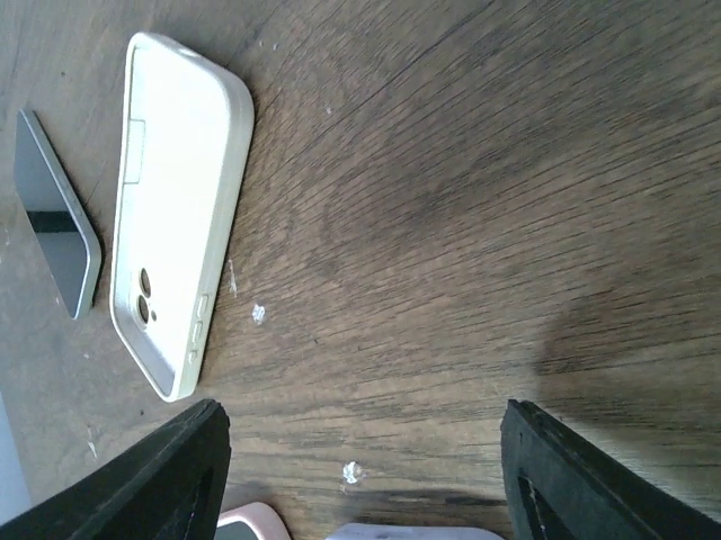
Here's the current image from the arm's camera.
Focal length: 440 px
Judging by eye, the point at (580, 476) is 6 cm from the camera.
From the viewpoint of this photo, the point at (498, 190) is 10 cm away.
Of the point at (207, 380) and the point at (330, 429), the camera is farther from the point at (207, 380).
The depth of the point at (546, 314) is 10 cm.
